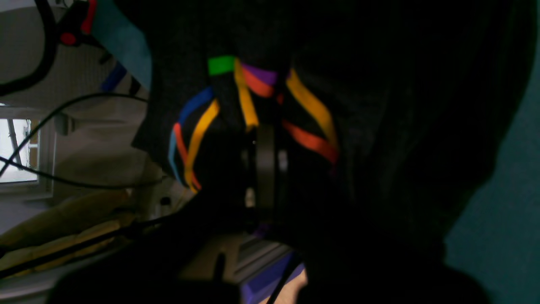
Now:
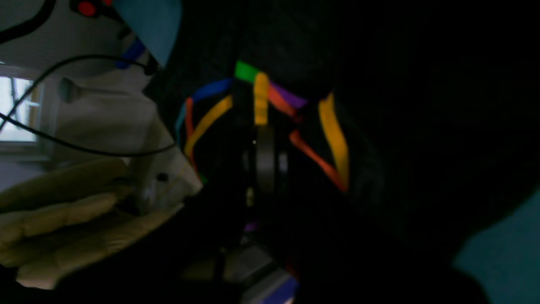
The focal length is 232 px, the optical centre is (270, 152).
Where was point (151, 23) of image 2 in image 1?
[117, 38]
